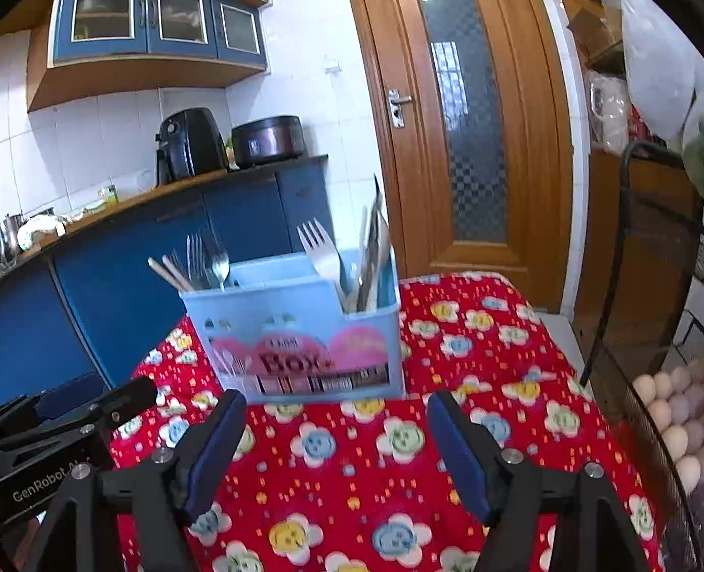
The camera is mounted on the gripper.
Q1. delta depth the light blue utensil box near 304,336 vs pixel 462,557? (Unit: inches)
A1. 4.5 inches

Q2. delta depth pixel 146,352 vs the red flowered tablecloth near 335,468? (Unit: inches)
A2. 15.8 inches

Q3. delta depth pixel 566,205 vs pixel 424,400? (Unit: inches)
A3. 33.0 inches

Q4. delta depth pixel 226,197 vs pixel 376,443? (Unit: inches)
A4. 25.1 inches

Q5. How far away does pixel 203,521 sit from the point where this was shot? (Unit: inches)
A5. 6.7 inches

